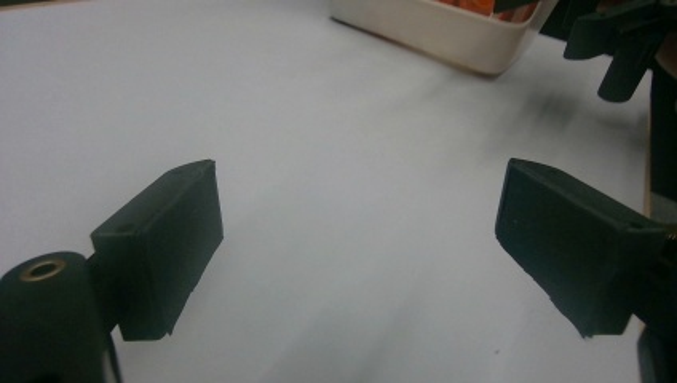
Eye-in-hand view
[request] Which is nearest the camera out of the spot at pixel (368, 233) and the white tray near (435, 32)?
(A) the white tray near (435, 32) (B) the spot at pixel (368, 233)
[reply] (B) the spot at pixel (368, 233)
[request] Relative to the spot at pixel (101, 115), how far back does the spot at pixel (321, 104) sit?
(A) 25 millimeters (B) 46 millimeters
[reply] (B) 46 millimeters
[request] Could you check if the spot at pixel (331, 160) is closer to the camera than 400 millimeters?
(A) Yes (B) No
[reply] (A) Yes
